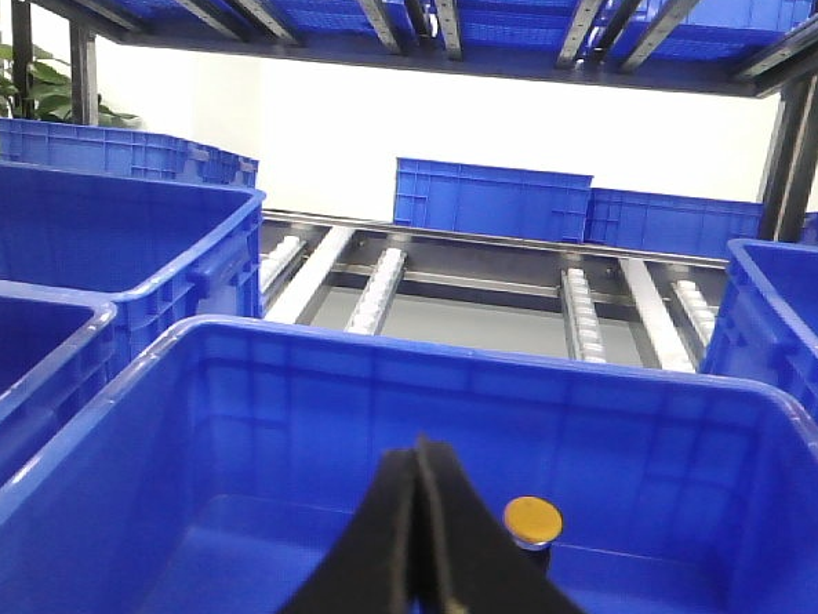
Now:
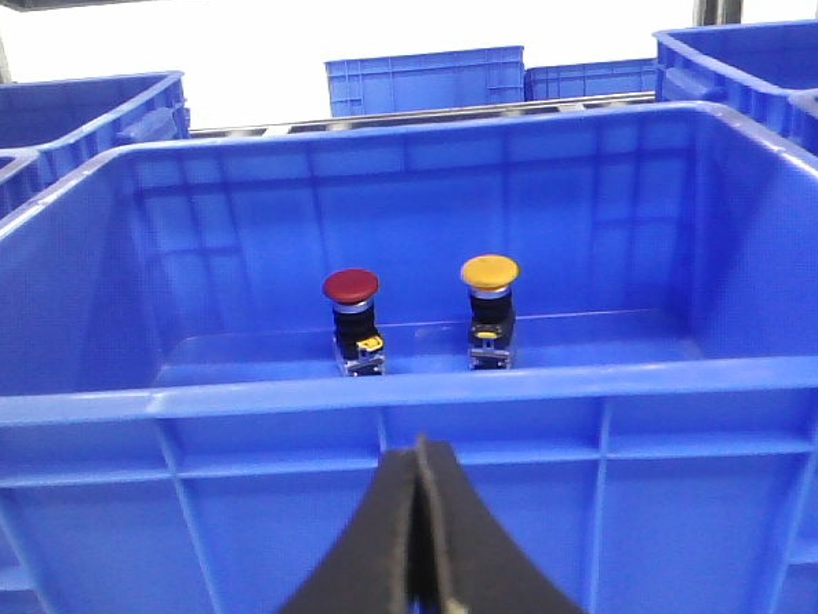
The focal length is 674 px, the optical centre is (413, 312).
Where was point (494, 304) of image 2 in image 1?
[531, 553]
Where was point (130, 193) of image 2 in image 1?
[195, 363]
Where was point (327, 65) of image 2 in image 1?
[399, 160]
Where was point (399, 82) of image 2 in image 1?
[465, 188]
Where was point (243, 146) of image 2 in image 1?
[314, 339]
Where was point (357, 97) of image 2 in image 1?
[423, 195]
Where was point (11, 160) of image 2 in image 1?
[89, 316]
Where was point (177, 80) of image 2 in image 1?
[258, 204]
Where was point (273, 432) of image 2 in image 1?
out of view
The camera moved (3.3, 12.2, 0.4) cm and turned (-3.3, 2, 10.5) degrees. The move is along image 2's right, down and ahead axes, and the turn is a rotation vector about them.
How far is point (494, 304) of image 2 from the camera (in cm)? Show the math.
Match in image 1: (531, 553)
Lens distortion: small
Without the rotation = (531, 553) rotated by (3.3, -2, -10.5) degrees = (543, 486)
Parallax in y = 486 - 304 = 182 px
Pixels from centre = 486 - 312 = 174 px
Depth = (focal length × move down - pixels from centre × move ahead) / parallax = (674 × 12.2 - 174 × 0.4) / 182 = (8222.8 - 69.6) / 182 = 8153.2 / 182 = 44.8 cm
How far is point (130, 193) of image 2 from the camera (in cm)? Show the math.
Match in image 1: (195, 363)
Lens distortion: small
Without the rotation = (195, 363) rotated by (3.3, -2, -10.5) degrees = (179, 366)
Parallax in y = 366 - 193 = 173 px
Pixels from centre = 366 - 312 = 54 px
Depth = (focal length × move down - pixels from centre × move ahead) / parallax = (674 × 12.2 - 54 × 0.4) / 173 = (8222.8 - 21.6) / 173 = 8201.2 / 173 = 47.4 cm
